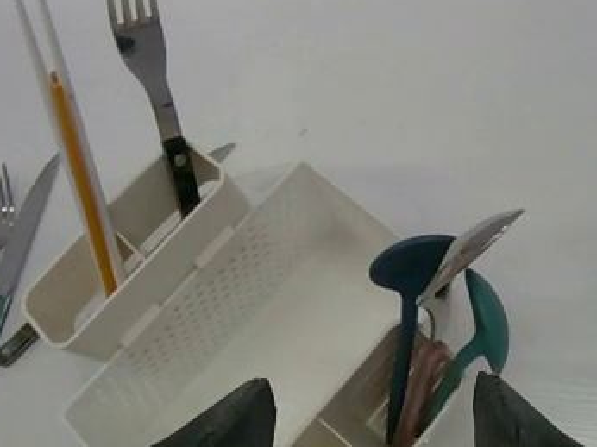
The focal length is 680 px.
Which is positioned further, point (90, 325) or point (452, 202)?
point (452, 202)

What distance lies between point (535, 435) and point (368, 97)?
45.2 cm

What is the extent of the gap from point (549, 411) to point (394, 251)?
0.225 m

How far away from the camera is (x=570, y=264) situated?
442 mm

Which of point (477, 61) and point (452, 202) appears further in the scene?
point (477, 61)

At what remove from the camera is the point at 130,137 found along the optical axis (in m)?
0.568

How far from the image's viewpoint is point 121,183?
1.816ft

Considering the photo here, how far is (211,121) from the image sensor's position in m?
0.555

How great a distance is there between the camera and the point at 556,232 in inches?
17.83

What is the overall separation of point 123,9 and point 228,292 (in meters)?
0.174

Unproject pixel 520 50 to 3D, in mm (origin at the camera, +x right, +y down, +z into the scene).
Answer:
(168, -131, 513)

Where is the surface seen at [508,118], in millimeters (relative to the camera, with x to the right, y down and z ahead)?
(154, -77, 494)

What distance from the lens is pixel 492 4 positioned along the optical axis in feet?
1.753

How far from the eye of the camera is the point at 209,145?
54.7 centimetres

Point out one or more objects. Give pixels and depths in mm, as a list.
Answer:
- dark-handled fork (149, 45): 356 mm
- teal spoon (482, 335): 252 mm

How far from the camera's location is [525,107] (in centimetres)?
49.4

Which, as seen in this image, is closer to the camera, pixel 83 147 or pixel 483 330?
pixel 483 330

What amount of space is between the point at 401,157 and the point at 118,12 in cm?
21.7
